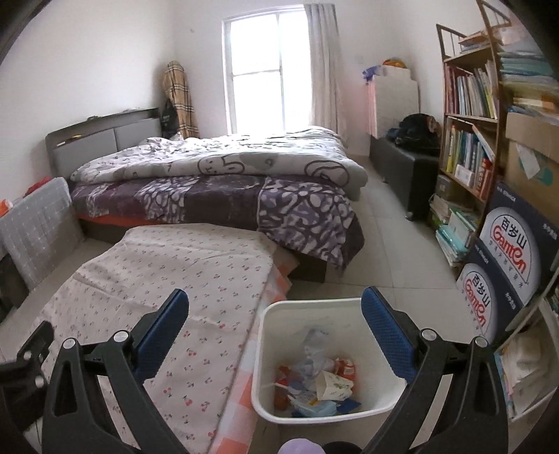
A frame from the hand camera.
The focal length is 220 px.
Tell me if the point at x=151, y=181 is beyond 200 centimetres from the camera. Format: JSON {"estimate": false}
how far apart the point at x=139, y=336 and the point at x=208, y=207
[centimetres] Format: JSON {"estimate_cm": 64.1}
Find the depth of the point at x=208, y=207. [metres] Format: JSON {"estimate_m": 0.675}
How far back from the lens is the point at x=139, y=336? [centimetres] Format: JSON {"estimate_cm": 6.6}
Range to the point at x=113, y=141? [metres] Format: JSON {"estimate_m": 1.536}
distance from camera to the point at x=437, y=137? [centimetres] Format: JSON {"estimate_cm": 114.5}
